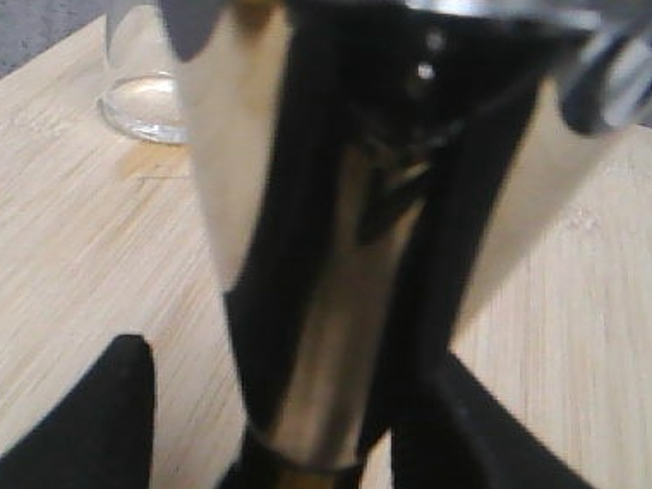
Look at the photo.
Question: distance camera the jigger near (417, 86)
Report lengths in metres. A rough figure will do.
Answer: 0.05 m

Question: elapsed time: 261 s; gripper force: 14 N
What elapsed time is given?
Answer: 261 s

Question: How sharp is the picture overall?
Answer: Rather soft and blurry

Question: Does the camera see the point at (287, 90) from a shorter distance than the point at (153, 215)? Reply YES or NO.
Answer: YES

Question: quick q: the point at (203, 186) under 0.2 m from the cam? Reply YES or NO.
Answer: YES

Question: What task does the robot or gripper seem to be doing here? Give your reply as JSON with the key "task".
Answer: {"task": "handling a shiny metal cup, perhaps to pour a drink"}

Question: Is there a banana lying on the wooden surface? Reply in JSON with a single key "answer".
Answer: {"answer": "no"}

